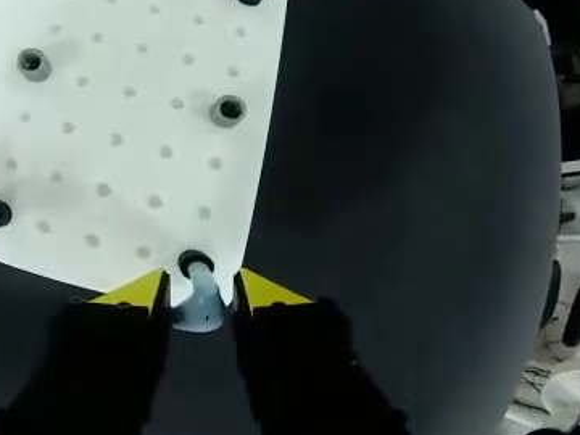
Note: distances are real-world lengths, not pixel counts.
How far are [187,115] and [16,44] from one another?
0.083 m

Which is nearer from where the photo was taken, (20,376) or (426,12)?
(20,376)

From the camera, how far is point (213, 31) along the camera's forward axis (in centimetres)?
13.0

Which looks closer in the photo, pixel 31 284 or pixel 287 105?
pixel 31 284

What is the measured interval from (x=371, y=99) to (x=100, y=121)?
0.439 ft

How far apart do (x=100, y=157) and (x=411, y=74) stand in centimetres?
17.6

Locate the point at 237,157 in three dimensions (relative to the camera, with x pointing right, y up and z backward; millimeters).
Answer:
(-22, 25, -139)

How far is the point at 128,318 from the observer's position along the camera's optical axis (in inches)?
2.93

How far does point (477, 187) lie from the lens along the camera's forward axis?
0.708 feet

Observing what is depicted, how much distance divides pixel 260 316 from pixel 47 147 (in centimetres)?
10.0

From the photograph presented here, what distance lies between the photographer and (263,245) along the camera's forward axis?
149 mm

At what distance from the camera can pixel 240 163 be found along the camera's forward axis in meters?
0.140

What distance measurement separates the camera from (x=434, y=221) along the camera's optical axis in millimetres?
195

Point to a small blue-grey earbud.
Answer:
(198,306)

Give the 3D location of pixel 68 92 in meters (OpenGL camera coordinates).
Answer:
(-0.086, 0.047, -0.106)

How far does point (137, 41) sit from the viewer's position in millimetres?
117

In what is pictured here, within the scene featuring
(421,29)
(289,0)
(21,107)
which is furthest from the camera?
(421,29)

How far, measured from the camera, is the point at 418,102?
0.615ft
